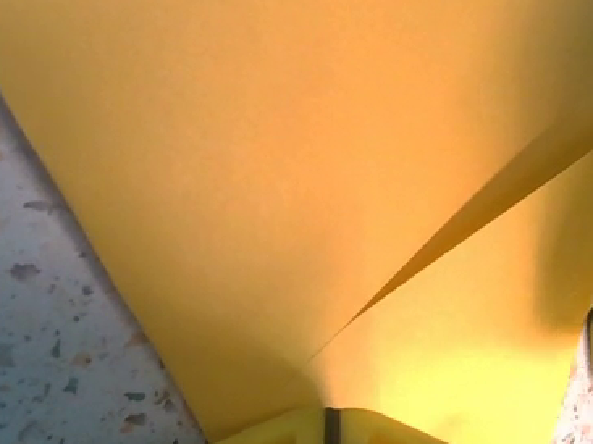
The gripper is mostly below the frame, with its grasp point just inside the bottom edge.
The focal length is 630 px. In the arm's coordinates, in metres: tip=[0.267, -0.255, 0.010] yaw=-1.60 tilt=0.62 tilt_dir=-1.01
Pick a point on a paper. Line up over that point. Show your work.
Paper: at (327, 75)
Spot straight below the gripper: (326, 437)
Offset right in the image ~ -0.001 m
Offset up in the image ~ 0.053 m
Image right, in the arm's axes = (cos(yaw), sin(yaw)) = (cos(-1.60), sin(-1.60)) = (-0.029, -1.000)
Image up, in the arm's axes = (-sin(yaw), cos(yaw)) = (1.000, -0.029)
Move = offset right * image right + offset up * image up = -0.001 * (-0.029, -1.000) + 0.053 * (1.000, -0.029) = (0.053, -0.001) m
Target = tip + move = (0.267, -0.255) + (0.053, -0.001) = (0.320, -0.256) m
Length of the move = sqrt(0.053**2 + (-0.001)**2) = 0.053 m
Lined up already (within 0.02 m)? 0.053 >= 0.02, so no
